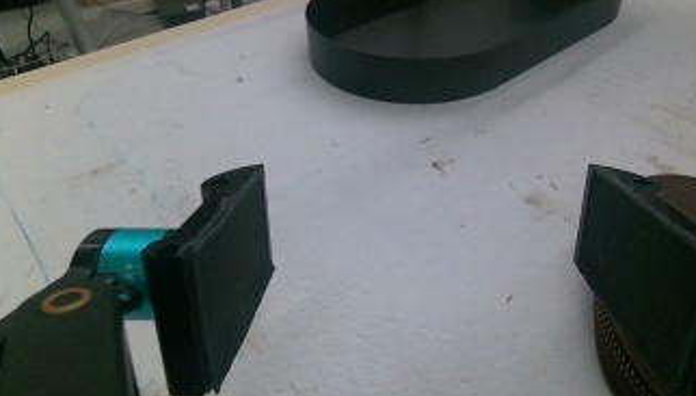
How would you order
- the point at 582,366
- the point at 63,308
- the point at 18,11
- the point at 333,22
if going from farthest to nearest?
the point at 18,11, the point at 333,22, the point at 582,366, the point at 63,308

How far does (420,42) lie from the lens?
0.347 m

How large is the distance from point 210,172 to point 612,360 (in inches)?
7.83

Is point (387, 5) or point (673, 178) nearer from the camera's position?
point (673, 178)

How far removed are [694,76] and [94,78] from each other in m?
0.408

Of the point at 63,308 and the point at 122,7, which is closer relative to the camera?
the point at 63,308

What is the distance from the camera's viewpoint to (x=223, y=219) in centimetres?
8.1

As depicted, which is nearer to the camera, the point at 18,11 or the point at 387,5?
the point at 387,5

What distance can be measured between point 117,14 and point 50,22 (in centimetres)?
27.1

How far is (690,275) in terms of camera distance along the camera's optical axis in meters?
0.071

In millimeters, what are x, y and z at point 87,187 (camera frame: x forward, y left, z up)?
(247, 131, 6)

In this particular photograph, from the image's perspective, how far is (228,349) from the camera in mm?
83

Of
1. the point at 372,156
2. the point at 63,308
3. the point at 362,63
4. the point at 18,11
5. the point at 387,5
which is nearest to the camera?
the point at 63,308

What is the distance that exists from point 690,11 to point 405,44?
9.89 inches

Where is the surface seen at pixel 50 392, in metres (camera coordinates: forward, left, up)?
(0.051, 0.031, -0.020)

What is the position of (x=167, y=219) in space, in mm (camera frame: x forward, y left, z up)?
(225, 83, -10)

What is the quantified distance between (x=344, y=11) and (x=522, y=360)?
29.9cm

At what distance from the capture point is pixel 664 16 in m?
0.365

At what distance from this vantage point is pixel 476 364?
0.527ft

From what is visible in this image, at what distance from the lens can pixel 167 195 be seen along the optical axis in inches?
9.32

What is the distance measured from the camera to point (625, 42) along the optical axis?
333mm

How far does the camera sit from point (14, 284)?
0.663 ft

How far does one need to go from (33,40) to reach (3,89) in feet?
6.177
